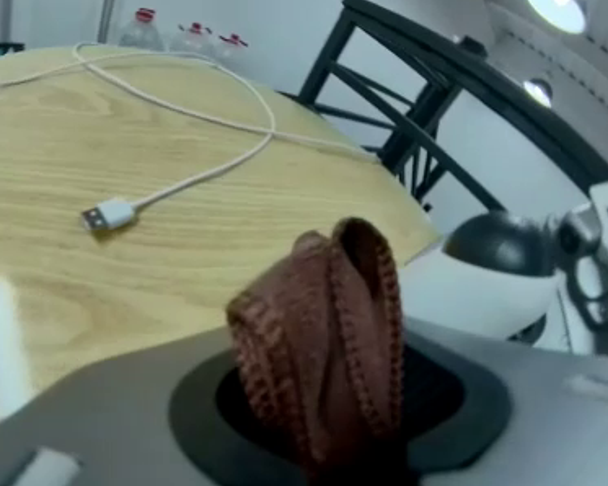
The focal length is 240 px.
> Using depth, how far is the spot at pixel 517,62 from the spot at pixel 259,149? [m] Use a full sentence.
The straight-line distance between the spot at pixel 517,62 and the spot at pixel 259,149 is 5.07 metres.
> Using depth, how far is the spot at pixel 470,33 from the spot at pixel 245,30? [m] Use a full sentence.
The straight-line distance between the spot at pixel 470,33 and the spot at pixel 245,30 is 3.25 metres.
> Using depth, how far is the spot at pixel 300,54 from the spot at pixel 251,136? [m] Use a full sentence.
The straight-line distance between the spot at pixel 300,54 and the spot at pixel 251,136 is 2.03 metres.
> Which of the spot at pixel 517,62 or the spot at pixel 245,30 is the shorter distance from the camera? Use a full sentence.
Out of the spot at pixel 517,62 and the spot at pixel 245,30, closest to the camera is the spot at pixel 245,30.
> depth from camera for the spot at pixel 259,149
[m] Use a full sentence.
In camera coordinates, the spot at pixel 259,149 has a depth of 0.22 metres.
